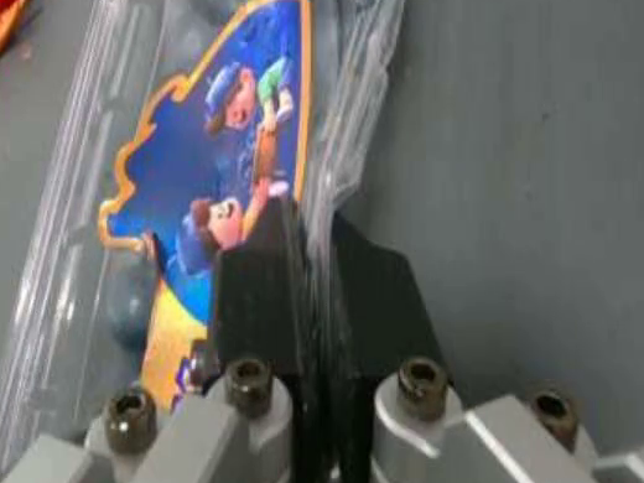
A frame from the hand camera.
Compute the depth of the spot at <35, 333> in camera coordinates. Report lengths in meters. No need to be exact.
0.19m
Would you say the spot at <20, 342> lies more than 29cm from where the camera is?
Nope
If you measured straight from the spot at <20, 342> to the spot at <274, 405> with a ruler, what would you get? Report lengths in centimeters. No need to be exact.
14cm
